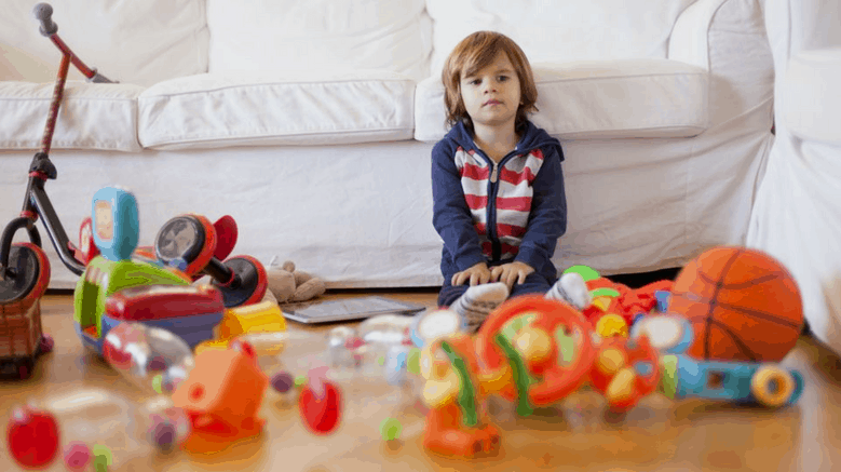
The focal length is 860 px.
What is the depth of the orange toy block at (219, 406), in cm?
108.0
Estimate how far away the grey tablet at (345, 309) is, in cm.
191.3
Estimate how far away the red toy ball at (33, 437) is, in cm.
92.7
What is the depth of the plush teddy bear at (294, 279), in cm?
204.7
